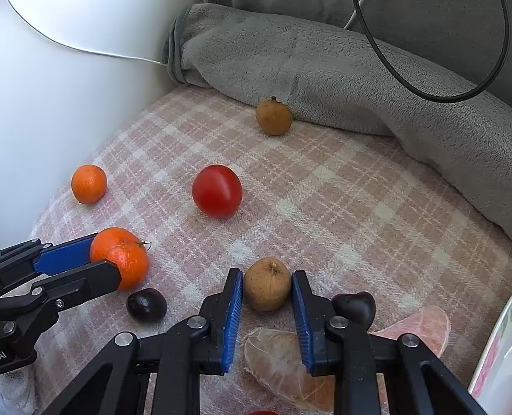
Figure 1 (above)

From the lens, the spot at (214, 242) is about 14.7 centimeters away.
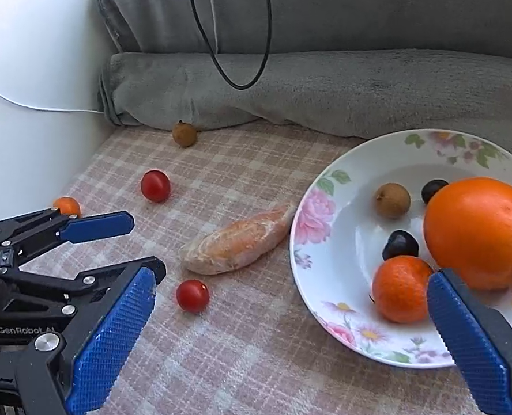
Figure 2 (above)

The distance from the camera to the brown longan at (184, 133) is 39.1 centimeters.
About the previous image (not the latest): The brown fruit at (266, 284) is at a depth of 10.8 centimeters.
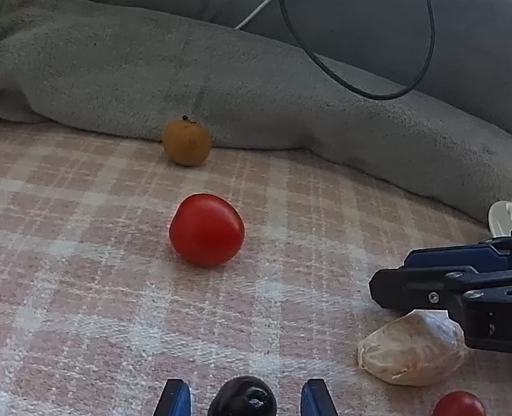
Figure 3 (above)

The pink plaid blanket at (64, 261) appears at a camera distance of 15.4 centimeters.
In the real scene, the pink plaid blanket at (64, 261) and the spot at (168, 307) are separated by 5.1 centimeters, point to point.
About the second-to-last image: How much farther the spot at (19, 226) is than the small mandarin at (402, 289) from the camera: 4.6 centimeters.
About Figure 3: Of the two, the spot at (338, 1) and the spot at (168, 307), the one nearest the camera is the spot at (168, 307).
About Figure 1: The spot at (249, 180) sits 16.5 centimeters from the camera.
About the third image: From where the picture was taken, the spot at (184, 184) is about 21.8 centimeters away.
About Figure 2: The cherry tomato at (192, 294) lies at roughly 25.5 centimeters from the camera.
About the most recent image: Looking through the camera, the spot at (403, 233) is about 24.5 centimeters away.
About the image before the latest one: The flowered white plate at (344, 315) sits 19.7 centimeters from the camera.
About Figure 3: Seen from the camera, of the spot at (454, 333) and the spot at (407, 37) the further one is the spot at (407, 37).
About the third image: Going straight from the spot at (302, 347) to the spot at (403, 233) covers 12.7 centimeters.
